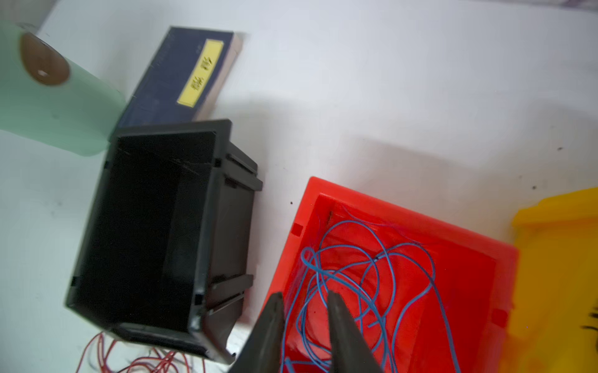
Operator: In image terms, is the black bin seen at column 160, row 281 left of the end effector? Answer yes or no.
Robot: yes
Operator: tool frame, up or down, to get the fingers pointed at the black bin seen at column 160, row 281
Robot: down
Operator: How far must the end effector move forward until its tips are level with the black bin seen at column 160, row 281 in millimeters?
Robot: 95 mm
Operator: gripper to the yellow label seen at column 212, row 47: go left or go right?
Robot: left
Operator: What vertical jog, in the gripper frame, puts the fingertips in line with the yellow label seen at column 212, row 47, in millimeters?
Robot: 117 mm up
